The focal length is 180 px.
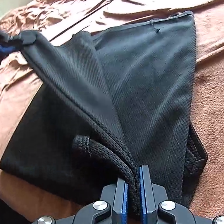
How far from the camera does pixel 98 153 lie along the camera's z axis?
0.127m

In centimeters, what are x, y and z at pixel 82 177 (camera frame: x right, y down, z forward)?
(-2.8, 5.9, 16.3)

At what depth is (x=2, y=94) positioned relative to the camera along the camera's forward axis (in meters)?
0.473

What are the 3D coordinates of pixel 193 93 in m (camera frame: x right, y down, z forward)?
(0.091, -0.022, 0.195)

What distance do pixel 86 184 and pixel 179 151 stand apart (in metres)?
0.086

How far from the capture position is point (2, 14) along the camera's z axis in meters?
0.980

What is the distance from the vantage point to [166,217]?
0.231 feet

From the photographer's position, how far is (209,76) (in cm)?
19.7

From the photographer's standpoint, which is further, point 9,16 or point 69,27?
point 9,16

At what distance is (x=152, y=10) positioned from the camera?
350 millimetres

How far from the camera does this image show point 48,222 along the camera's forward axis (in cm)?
6.7

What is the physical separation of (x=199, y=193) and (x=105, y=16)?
486 mm

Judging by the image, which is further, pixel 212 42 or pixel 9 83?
pixel 9 83

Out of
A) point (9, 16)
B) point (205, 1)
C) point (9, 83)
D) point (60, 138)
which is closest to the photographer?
point (60, 138)

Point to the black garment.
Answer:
[150,73]

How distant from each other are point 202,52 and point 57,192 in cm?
24.8

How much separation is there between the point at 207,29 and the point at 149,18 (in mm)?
135

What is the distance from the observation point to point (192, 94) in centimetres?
19.2
